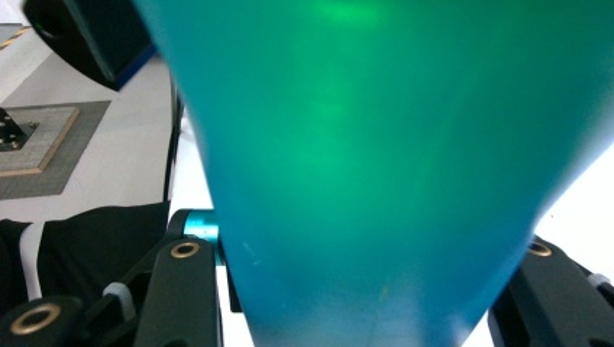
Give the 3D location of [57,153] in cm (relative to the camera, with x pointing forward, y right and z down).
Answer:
(120.2, -96.0, -7.3)

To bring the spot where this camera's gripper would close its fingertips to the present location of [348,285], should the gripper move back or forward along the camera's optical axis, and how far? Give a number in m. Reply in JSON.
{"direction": "back", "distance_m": 0.054}

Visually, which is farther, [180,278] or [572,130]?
[180,278]

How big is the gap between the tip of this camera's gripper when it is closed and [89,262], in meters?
0.315

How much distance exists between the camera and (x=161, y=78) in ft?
5.292

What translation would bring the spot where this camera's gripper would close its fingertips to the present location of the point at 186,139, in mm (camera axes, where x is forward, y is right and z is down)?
(202, -129, -40)

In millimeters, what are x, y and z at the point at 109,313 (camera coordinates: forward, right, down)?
(64, -40, 29)

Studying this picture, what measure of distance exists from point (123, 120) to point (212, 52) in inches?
60.66

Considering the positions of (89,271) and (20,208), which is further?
(20,208)

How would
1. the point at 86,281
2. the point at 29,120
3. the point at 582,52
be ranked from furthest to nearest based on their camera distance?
the point at 29,120
the point at 86,281
the point at 582,52

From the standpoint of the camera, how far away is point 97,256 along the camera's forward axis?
32.0 cm

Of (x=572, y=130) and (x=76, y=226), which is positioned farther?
(x=76, y=226)

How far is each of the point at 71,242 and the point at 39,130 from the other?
4.212 ft

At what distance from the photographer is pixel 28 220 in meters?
0.987

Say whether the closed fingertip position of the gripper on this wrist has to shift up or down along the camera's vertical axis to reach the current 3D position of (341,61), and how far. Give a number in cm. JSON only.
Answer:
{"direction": "up", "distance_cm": 1.9}

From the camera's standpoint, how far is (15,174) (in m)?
1.123

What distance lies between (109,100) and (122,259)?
142.8 cm

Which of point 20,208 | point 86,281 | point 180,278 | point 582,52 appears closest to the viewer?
point 582,52

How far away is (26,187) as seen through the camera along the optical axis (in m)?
1.081

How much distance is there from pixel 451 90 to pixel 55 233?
0.414 meters

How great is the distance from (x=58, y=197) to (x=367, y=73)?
1323mm

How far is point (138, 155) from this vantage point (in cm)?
120.0

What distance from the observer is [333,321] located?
2.60 inches

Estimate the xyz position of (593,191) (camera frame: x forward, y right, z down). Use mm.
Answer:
(261, 239, 16)

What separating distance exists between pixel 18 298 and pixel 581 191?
1.597ft

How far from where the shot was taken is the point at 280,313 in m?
0.070

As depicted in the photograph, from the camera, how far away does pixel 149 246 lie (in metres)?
0.336
